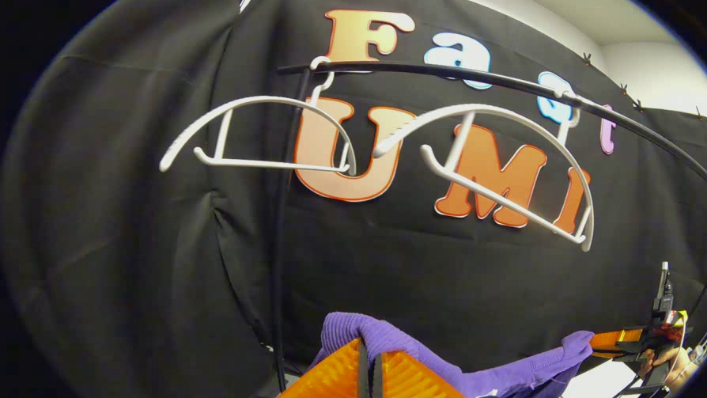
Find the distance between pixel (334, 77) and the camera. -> 63.2 centimeters.
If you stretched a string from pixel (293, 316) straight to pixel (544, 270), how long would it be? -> 98.6 centimeters.
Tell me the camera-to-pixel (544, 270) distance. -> 72.8 centimeters.
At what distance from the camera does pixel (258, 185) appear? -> 73.1 centimeters.
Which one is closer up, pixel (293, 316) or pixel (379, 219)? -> Pixel (379, 219).
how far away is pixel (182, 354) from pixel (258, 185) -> 66.9 centimeters.
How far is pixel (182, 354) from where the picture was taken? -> 50.2 centimeters.
